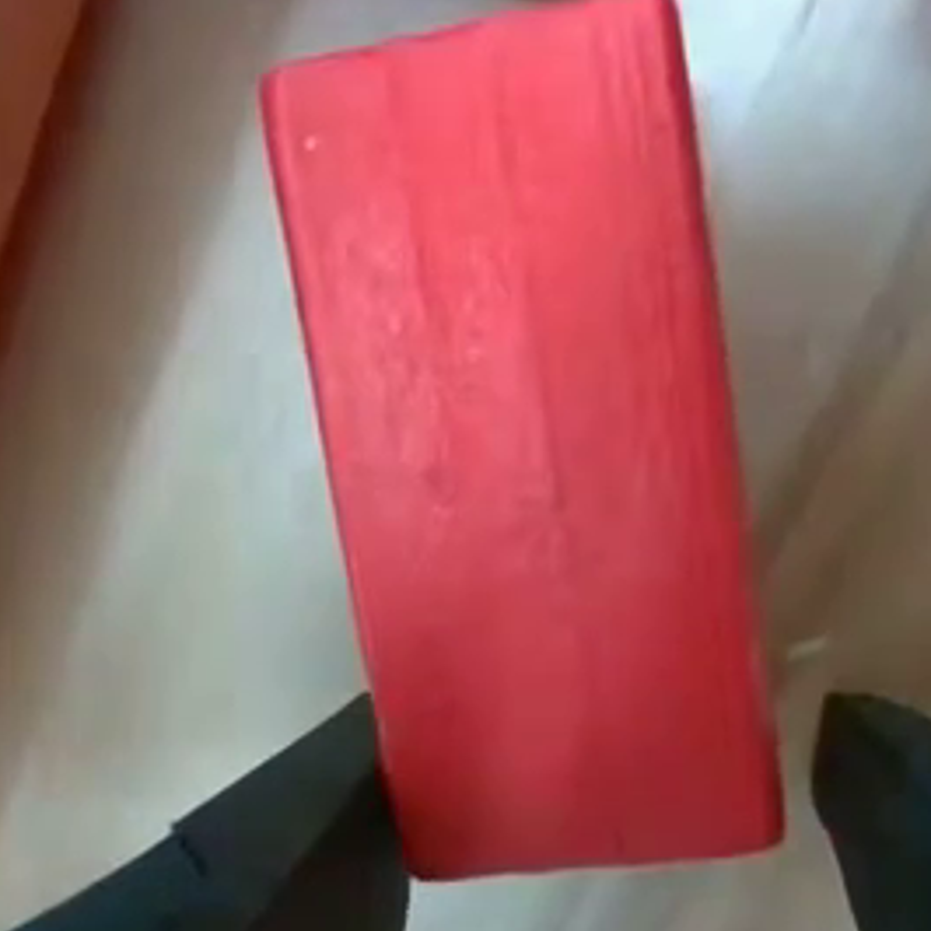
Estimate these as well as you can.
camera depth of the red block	8 centimetres
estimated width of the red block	3 centimetres
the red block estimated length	6 centimetres
